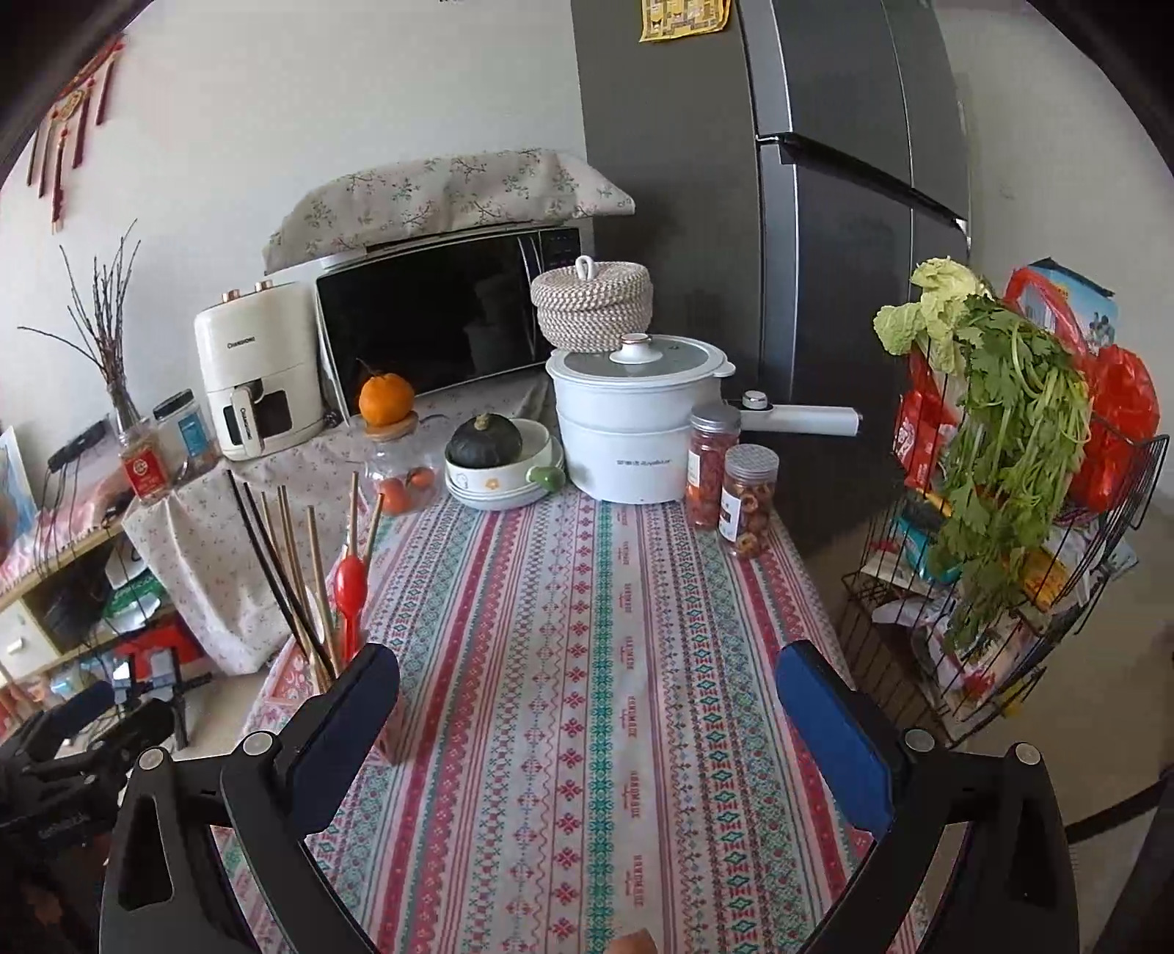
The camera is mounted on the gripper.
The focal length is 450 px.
Find the true width of the green squash @ x=486, y=439.
[1] 10 centimetres [2] 5 centimetres
1
